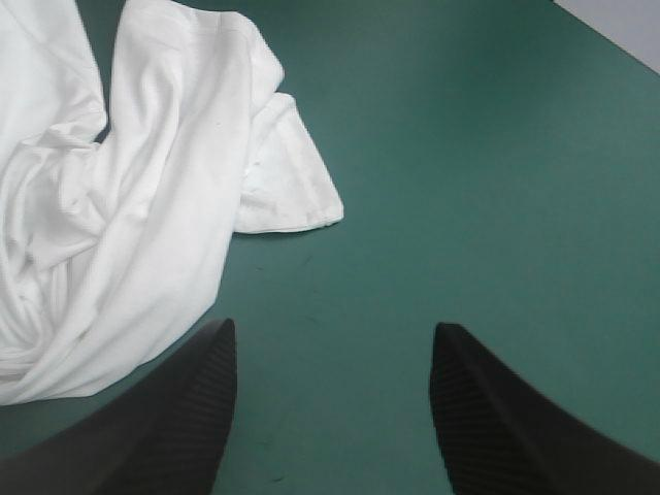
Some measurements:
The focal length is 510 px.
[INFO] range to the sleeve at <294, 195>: 39.7 centimetres.
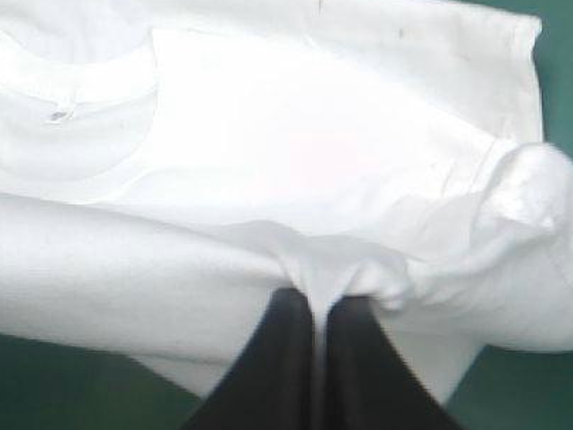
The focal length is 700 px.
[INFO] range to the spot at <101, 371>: 36.3 centimetres.
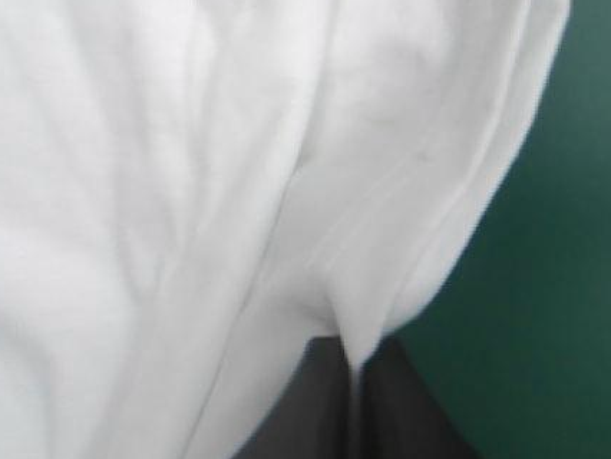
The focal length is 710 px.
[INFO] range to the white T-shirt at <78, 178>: 18.8 centimetres.
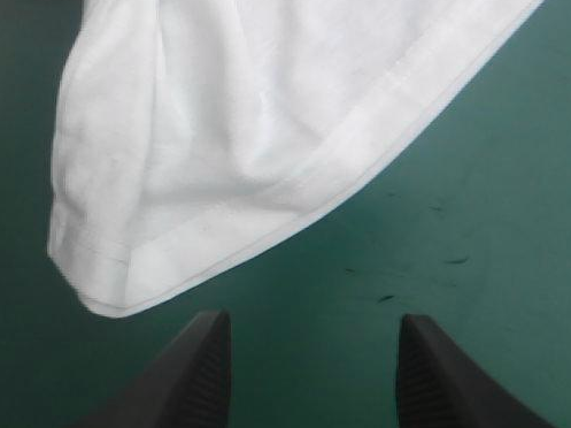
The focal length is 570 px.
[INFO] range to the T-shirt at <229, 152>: 22.0 centimetres.
